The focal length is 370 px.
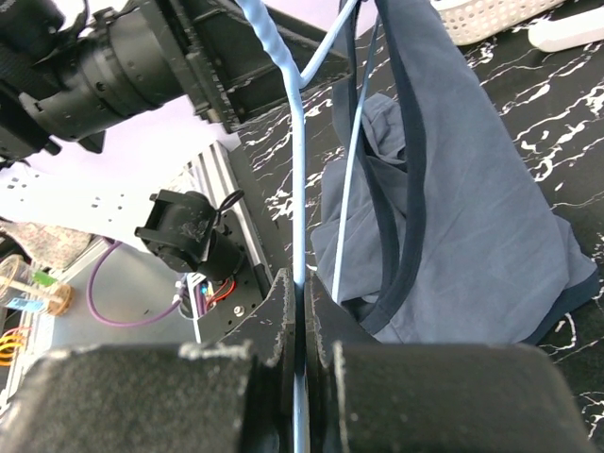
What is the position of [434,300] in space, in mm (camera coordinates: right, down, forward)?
(110, 60, 315)

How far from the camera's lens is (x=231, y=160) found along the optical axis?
0.72 m

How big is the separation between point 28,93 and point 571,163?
461 mm

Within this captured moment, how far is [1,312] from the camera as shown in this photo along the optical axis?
85.0 cm

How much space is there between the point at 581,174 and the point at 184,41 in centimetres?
37.5

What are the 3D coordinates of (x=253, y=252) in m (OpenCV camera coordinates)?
(-0.075, 0.032, 0.533)

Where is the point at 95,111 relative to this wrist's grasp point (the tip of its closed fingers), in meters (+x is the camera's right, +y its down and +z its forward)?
(-0.134, -0.096, 0.087)

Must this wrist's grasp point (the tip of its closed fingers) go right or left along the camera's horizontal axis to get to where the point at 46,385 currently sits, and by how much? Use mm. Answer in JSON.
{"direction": "left", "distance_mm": 21}

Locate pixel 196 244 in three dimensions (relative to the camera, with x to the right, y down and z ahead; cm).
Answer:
(-12.8, 1.7, 43.3)

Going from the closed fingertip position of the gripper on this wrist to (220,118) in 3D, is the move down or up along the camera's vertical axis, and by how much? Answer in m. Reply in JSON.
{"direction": "up", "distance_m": 0.088}

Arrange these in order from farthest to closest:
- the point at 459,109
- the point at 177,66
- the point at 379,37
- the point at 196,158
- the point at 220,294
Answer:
the point at 196,158
the point at 379,37
the point at 220,294
the point at 459,109
the point at 177,66

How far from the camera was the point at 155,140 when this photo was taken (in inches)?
27.63

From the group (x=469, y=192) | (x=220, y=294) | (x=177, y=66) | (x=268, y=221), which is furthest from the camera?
(x=268, y=221)

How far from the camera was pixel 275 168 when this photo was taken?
605 millimetres

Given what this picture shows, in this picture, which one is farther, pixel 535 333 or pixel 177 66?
pixel 535 333

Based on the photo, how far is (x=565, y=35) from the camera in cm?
41.9

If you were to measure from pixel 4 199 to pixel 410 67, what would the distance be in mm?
463

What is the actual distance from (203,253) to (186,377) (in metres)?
0.43

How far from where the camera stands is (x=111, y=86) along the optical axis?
0.728ft

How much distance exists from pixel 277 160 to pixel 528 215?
1.330 feet

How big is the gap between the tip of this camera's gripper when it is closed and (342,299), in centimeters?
22.9

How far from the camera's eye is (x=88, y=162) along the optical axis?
69.5 centimetres

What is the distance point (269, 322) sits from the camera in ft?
0.30

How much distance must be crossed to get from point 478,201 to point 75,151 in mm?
689

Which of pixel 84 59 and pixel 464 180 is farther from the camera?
pixel 464 180

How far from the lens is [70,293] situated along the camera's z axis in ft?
2.40
